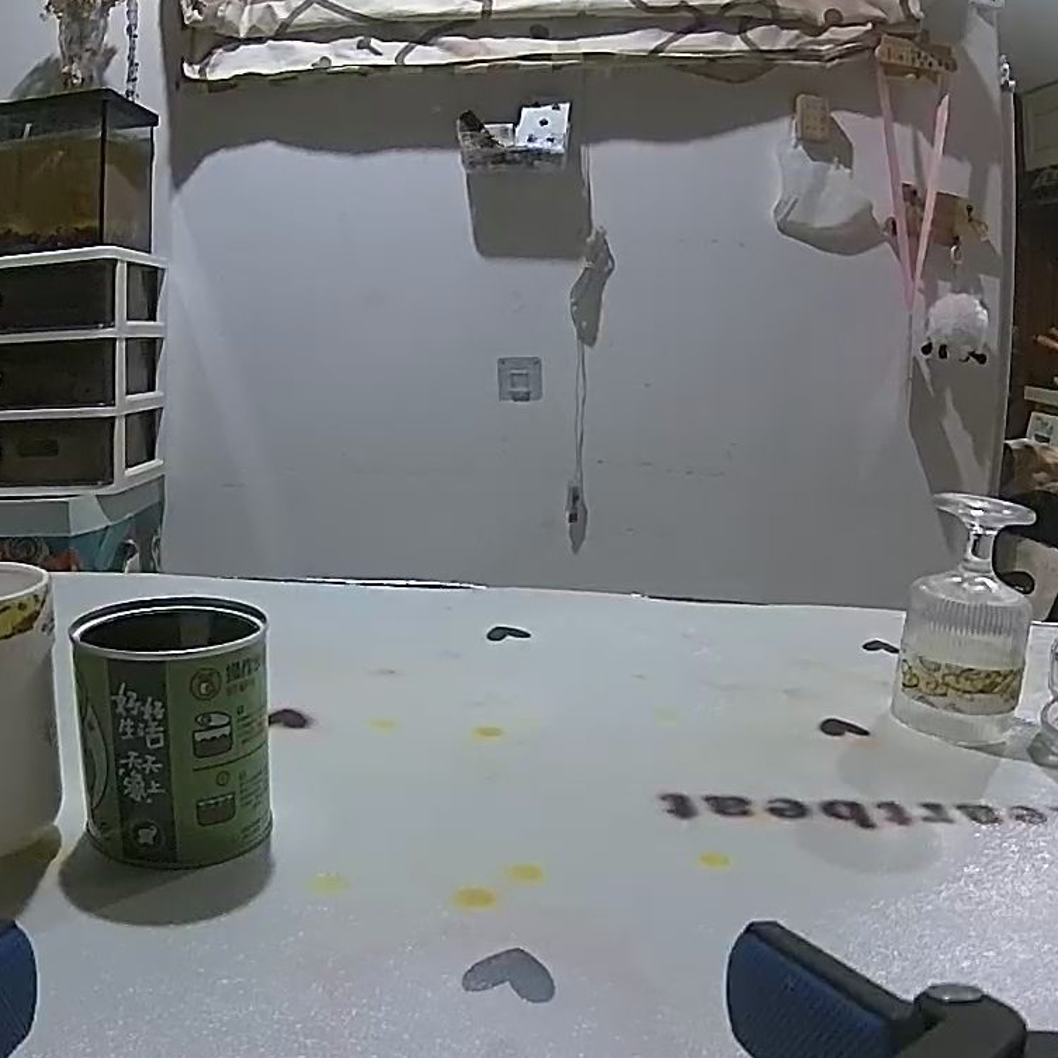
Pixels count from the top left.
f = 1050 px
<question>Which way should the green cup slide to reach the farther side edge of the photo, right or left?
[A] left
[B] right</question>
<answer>B</answer>
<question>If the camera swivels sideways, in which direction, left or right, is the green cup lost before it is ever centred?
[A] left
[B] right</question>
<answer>B</answer>
